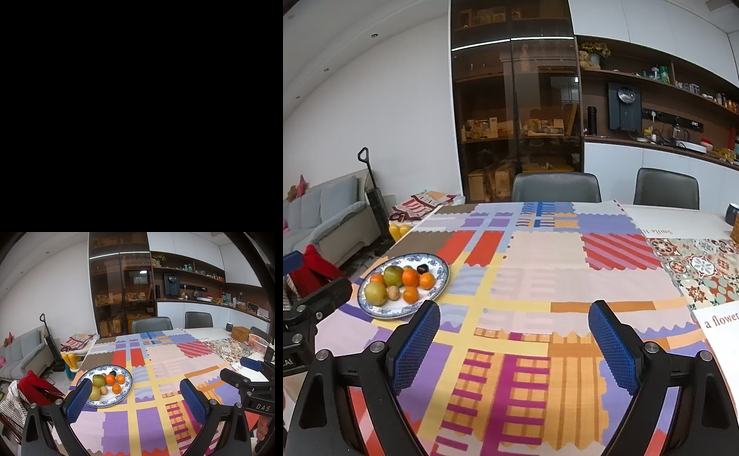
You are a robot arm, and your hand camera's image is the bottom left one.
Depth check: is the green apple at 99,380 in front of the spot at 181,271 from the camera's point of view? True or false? true
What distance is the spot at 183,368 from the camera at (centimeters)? 41.9
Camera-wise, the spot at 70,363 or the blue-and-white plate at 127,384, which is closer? blue-and-white plate at 127,384
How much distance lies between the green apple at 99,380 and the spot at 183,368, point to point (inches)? 13.5
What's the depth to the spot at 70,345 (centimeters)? 131.0
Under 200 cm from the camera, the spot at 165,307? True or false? true
